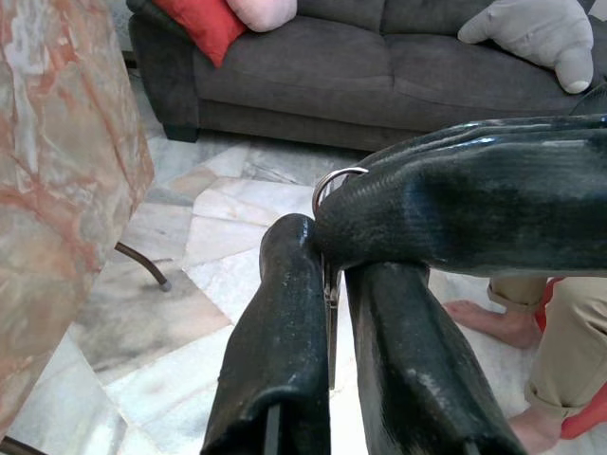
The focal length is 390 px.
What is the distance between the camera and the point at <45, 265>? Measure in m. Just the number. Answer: 0.615
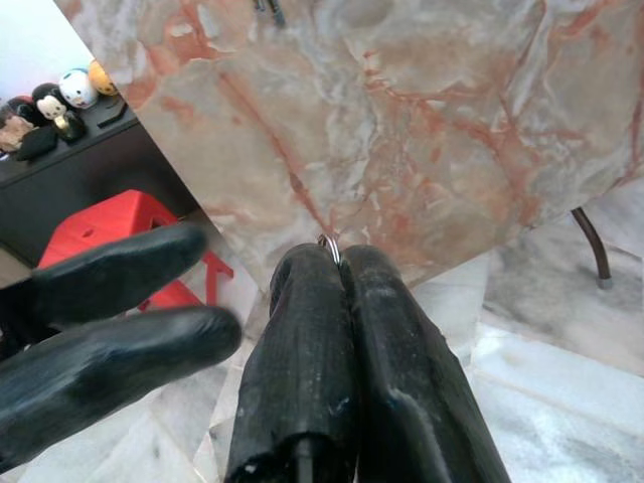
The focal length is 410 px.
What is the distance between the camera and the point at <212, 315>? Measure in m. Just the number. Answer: 0.121
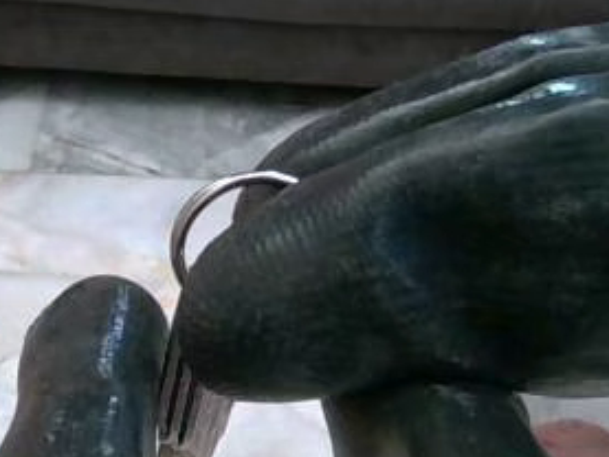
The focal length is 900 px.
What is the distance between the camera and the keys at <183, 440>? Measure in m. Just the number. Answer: 0.100
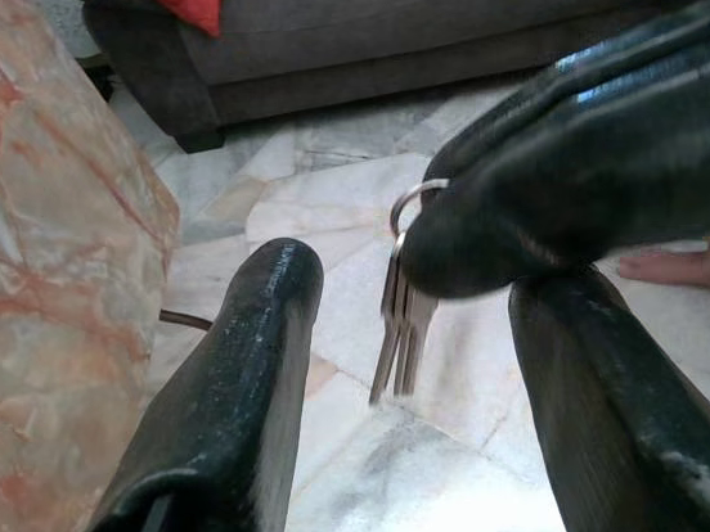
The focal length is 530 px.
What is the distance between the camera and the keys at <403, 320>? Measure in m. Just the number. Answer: 0.109
